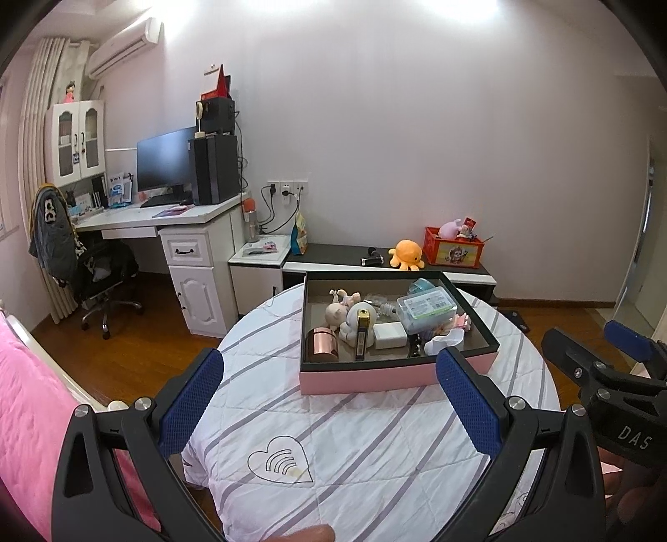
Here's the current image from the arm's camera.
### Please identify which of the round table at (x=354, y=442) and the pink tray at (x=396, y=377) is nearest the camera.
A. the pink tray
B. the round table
B. the round table

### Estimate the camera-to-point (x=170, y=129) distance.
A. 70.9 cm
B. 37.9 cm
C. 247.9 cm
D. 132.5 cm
D. 132.5 cm

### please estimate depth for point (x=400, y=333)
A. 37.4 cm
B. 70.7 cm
A. 37.4 cm

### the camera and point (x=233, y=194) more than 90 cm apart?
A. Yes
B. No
A. Yes

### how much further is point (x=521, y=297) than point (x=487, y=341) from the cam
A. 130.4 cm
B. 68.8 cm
A. 130.4 cm

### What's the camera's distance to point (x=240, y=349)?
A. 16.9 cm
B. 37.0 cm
B. 37.0 cm

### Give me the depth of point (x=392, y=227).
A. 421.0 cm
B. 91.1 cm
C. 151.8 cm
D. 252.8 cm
C. 151.8 cm

